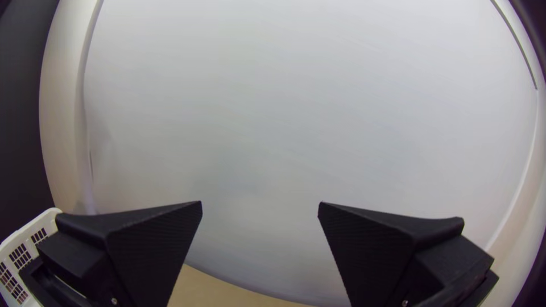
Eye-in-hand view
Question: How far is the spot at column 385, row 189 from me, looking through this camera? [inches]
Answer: 15.0

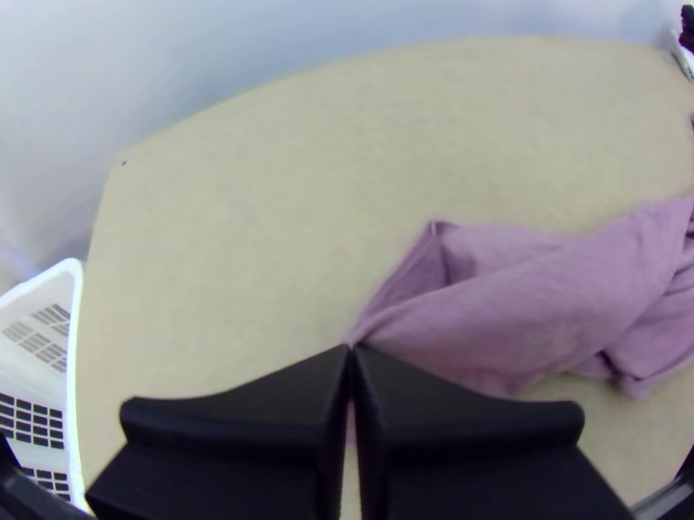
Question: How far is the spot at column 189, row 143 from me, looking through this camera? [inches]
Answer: 12.0

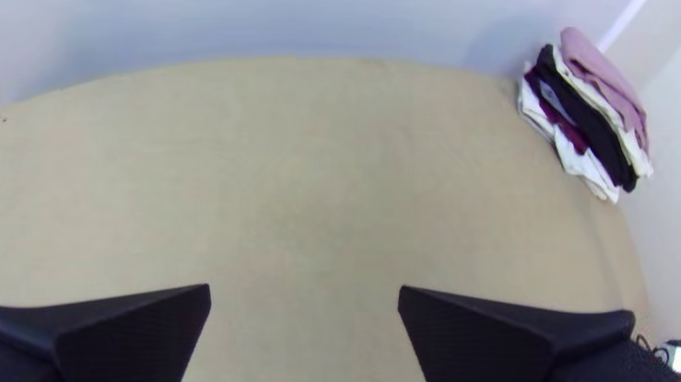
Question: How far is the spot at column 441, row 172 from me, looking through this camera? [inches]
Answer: 15.9

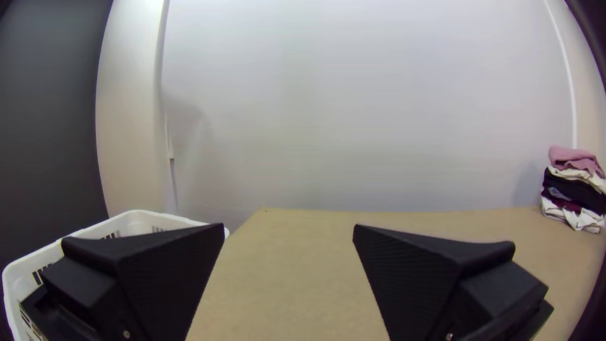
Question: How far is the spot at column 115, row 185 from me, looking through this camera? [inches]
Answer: 33.0

